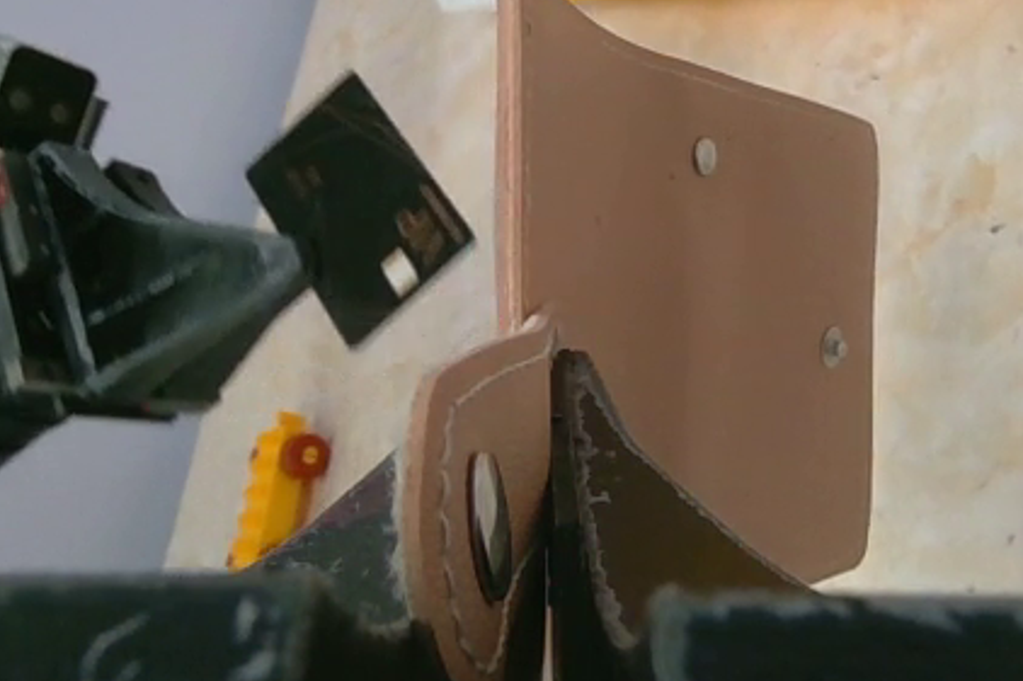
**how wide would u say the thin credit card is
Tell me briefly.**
1.9 inches wide.

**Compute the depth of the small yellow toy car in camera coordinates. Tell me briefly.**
Close to 24.4 inches.

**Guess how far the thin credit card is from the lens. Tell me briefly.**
Roughly 13.3 inches from the viewpoint.

